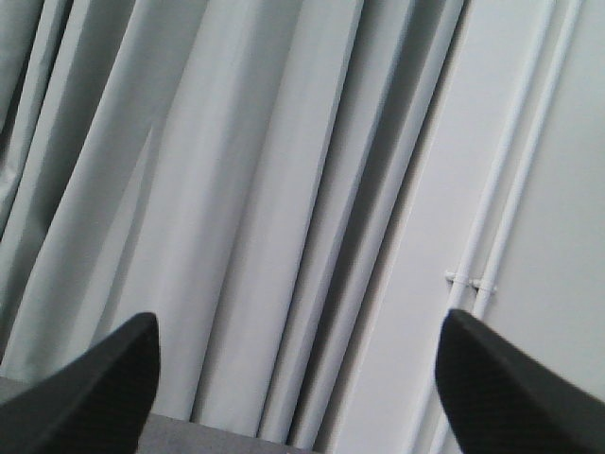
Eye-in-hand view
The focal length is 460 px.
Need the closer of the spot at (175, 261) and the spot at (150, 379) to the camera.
spot at (150, 379)
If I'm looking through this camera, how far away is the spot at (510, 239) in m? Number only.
0.799
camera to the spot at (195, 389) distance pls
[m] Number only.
0.751
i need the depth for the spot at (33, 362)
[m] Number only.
0.709
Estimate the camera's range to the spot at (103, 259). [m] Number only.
0.742
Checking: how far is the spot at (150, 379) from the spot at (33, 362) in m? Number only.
0.737
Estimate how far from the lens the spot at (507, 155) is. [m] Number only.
0.788
